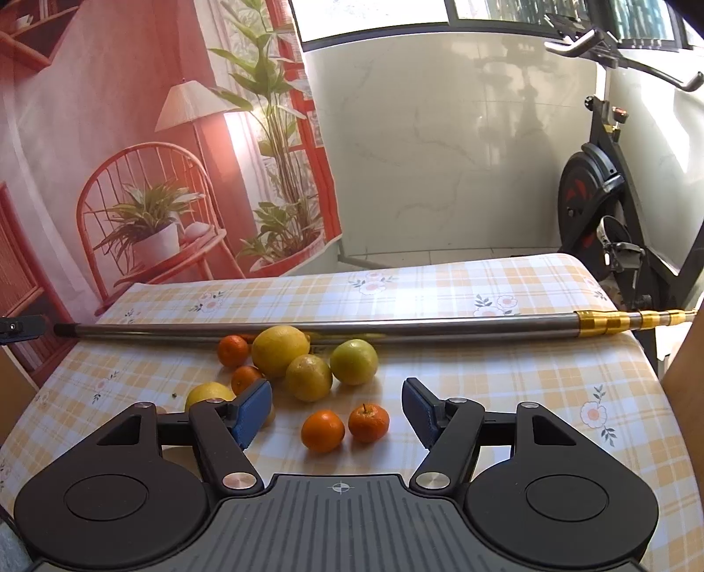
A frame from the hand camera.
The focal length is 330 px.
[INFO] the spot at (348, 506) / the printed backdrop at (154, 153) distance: 0.928 metres
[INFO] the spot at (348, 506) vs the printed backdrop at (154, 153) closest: the spot at (348, 506)
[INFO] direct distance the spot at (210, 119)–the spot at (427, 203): 0.934 metres
